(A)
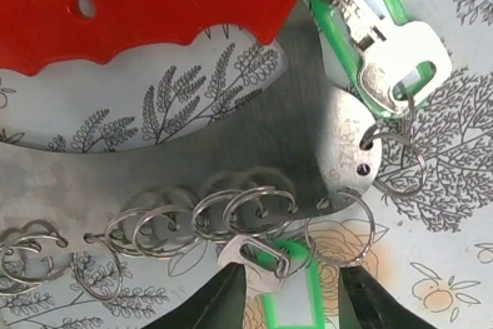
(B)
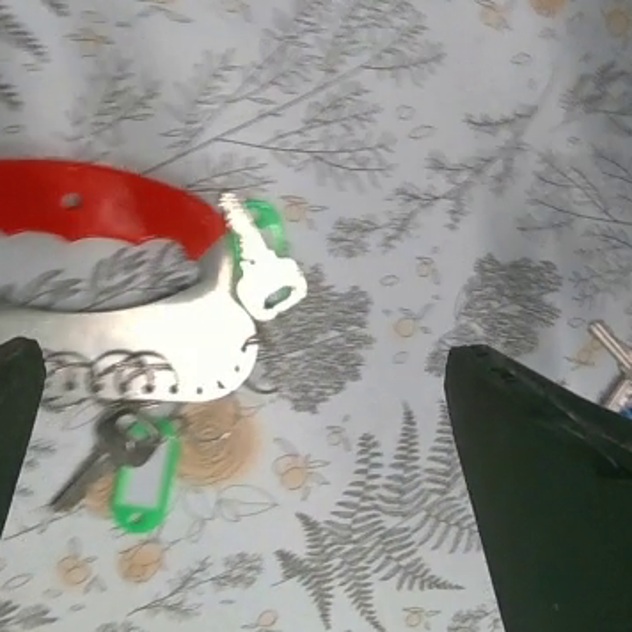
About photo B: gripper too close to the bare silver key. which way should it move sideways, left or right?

right

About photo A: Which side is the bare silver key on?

right

